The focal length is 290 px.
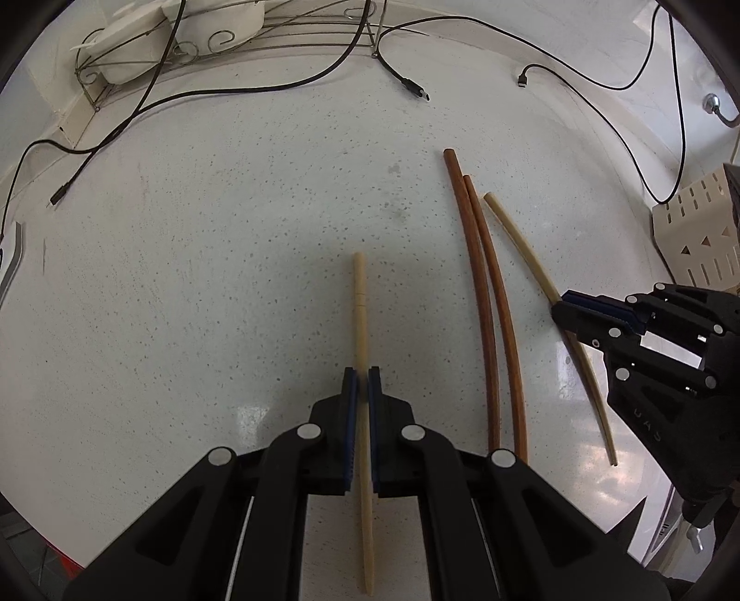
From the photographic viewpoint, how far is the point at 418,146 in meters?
0.163

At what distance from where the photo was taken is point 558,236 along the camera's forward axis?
0.167m

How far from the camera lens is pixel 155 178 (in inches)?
5.29

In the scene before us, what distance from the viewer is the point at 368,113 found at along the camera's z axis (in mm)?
164

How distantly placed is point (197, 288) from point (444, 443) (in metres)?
0.131

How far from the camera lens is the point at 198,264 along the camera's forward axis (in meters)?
0.130

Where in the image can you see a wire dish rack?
(287, 33)

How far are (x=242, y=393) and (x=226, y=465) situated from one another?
0.064 m

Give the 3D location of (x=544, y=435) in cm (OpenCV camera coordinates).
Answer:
(11.0, 7.8, 13.8)

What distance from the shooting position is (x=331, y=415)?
9.0 cm

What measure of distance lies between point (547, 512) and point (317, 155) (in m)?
0.193

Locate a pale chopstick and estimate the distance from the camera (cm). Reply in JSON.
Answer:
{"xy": [360, 301], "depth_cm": 13.8}

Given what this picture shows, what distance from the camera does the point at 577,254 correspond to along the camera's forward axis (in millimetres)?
167

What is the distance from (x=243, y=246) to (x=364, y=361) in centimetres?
8.5

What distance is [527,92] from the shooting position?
21.0 centimetres

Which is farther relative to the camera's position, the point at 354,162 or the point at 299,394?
the point at 354,162

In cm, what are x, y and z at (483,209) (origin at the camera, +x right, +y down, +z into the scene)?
(7.4, -6.3, 16.0)

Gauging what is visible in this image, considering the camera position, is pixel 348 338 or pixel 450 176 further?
pixel 450 176

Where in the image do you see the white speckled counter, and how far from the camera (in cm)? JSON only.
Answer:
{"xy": [208, 277], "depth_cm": 12.9}
